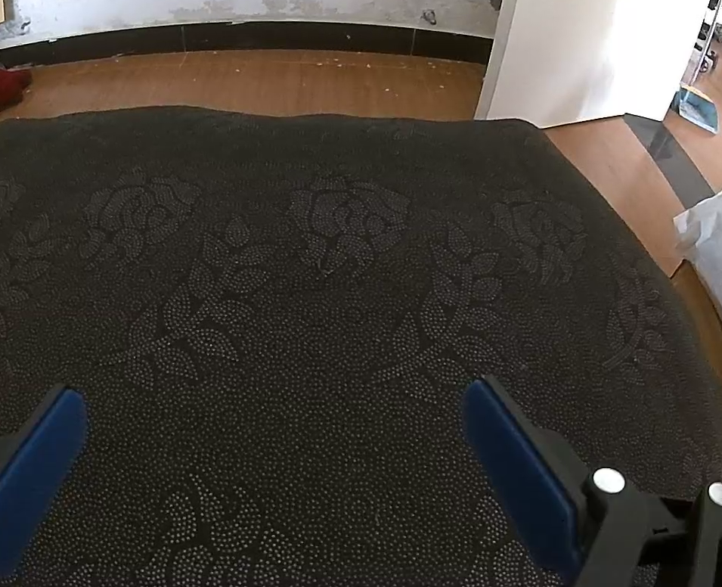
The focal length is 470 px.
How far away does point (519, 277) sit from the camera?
1.091ft

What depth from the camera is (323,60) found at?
4.574ft

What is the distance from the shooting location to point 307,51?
1.422 m

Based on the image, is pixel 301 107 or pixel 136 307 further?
pixel 301 107

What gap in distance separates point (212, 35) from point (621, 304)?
150.8cm

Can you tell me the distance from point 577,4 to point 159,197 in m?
1.168

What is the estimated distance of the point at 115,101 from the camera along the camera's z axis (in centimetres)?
116.7

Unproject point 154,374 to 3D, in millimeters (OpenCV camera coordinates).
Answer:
(-120, 50, 252)

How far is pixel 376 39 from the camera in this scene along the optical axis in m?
1.412

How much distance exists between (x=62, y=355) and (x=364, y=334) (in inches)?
7.60

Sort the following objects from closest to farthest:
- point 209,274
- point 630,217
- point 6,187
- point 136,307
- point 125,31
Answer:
point 136,307 → point 209,274 → point 6,187 → point 630,217 → point 125,31

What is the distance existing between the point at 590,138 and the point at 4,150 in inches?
60.44

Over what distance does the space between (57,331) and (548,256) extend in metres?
0.364

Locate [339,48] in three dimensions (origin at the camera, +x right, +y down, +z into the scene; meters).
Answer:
(-0.049, -0.834, 1.429)

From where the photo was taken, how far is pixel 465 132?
1.438ft

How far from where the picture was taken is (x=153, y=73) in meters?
1.273

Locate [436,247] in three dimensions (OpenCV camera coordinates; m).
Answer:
(0.056, -0.033, 0.339)

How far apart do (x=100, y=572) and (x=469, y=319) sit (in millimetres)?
268

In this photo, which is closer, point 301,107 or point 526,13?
point 526,13

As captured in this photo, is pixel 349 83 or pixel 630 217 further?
pixel 349 83

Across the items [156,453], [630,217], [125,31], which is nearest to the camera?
[156,453]

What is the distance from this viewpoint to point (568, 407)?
10.77 inches

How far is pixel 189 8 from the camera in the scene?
124.9cm
